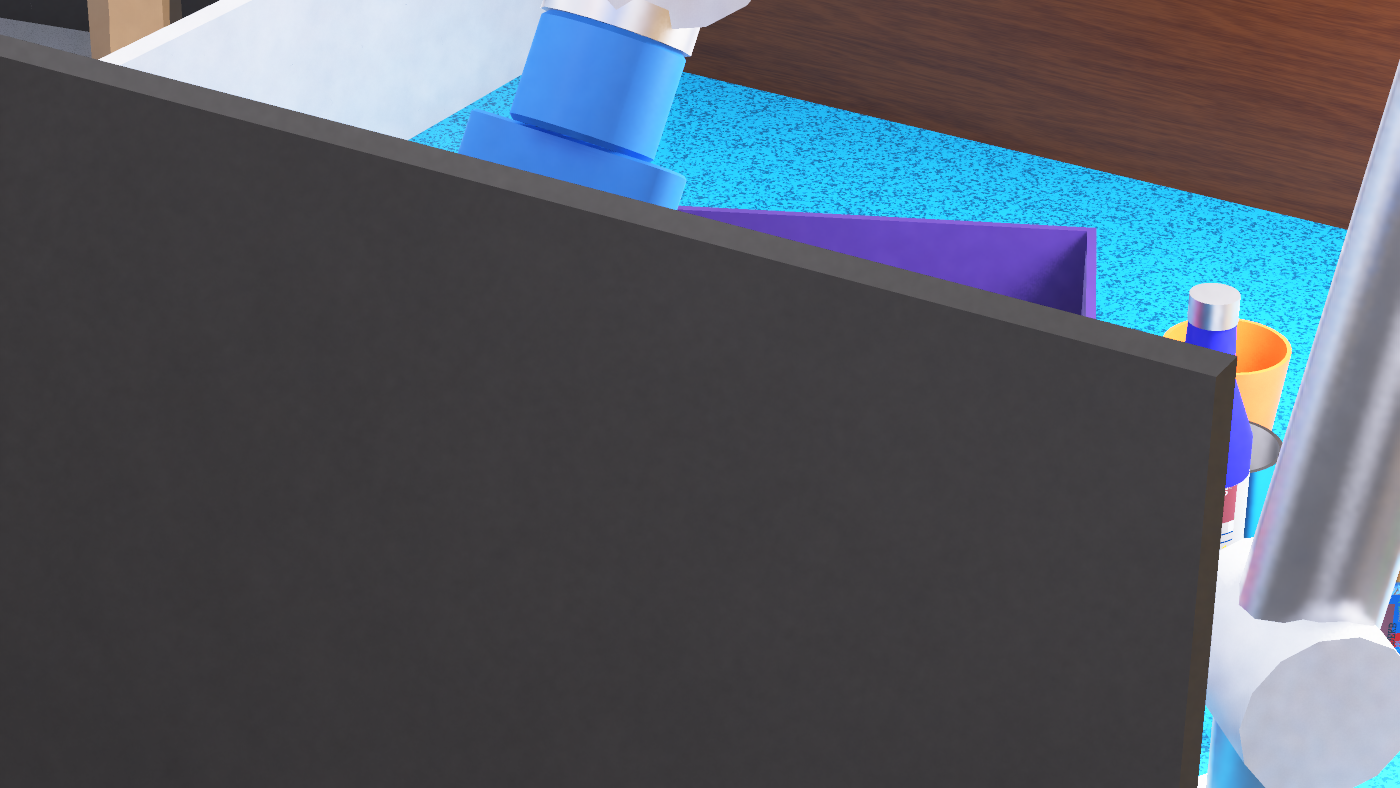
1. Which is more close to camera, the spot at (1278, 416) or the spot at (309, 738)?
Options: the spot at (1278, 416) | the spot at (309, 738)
the spot at (309, 738)
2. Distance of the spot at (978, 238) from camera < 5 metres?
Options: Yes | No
Yes
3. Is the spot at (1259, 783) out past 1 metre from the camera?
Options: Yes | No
Yes
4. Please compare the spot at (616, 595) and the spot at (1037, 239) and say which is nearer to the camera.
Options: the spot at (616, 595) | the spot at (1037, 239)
the spot at (616, 595)
